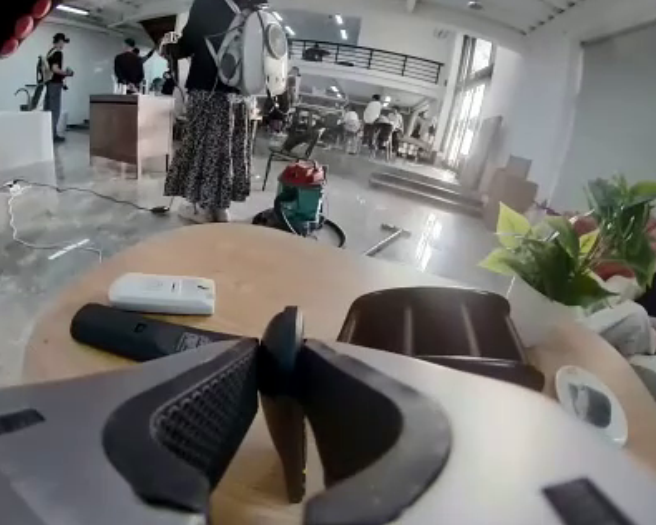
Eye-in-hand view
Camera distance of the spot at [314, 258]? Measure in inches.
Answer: 18.4
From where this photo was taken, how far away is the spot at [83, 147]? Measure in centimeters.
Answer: 225.6
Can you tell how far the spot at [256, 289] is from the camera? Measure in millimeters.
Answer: 351
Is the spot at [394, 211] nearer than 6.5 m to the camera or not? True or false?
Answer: true
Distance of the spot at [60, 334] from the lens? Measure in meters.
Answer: 0.177
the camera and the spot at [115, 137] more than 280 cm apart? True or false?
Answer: false
